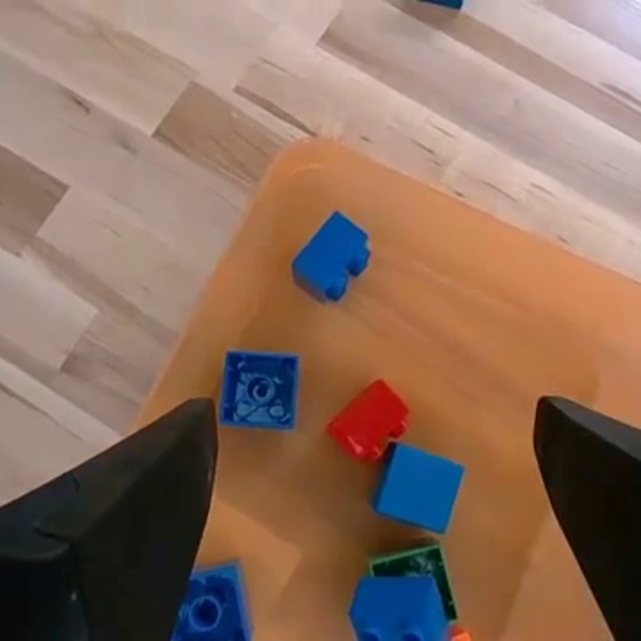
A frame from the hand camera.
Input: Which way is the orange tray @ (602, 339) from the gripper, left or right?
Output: right
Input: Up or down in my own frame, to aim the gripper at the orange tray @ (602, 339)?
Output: down
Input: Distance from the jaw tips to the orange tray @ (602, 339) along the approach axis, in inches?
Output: 6.7
